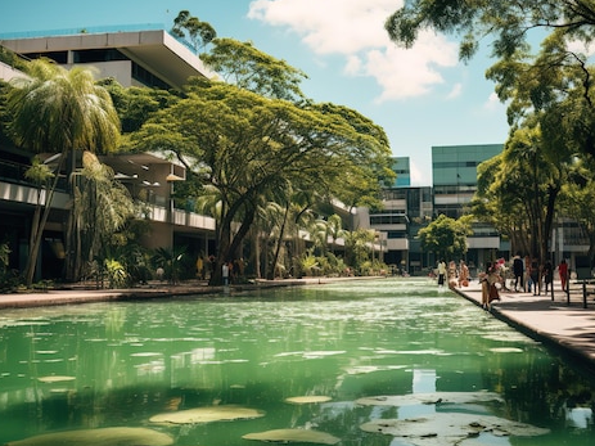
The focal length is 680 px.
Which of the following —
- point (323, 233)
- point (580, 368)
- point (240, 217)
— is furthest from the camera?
point (323, 233)

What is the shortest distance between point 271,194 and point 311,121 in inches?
498

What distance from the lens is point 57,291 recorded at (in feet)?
92.9

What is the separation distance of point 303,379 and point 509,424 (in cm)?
299

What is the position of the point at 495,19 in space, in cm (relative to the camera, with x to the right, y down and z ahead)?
(504, -517, 1728)

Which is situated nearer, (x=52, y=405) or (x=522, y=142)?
(x=52, y=405)

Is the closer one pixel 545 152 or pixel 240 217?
pixel 545 152

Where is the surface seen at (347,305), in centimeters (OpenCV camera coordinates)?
(177, 291, 2384)

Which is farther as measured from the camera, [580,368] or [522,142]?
[522,142]

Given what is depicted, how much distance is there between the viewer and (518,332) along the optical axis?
14.4m

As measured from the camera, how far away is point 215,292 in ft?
108

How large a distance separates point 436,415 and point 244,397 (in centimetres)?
204

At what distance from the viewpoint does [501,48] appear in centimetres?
1805

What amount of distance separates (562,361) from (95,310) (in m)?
14.6

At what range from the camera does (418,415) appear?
6258mm

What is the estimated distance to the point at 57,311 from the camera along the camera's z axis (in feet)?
65.4

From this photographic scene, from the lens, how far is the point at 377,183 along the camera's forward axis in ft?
139

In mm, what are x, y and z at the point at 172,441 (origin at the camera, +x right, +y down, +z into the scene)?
(-978, 1714, 5285)

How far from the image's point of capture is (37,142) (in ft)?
94.0

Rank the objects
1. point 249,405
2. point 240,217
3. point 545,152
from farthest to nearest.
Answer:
point 240,217
point 545,152
point 249,405

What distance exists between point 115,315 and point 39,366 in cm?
936

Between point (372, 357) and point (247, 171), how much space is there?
27.9m

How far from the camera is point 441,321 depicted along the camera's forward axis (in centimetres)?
1668
